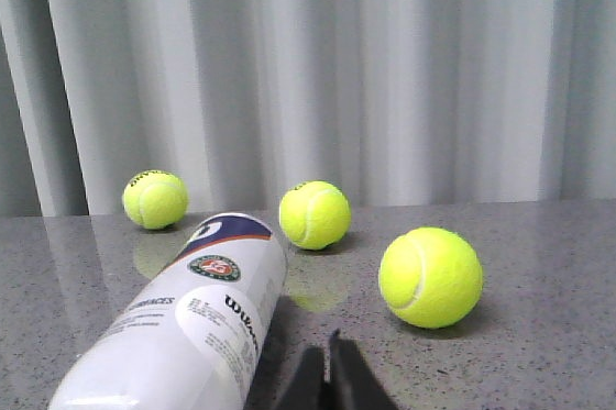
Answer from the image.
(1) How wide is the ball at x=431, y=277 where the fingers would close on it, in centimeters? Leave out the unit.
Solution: 6.5
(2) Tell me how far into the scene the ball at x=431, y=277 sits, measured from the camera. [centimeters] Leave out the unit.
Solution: 32.9
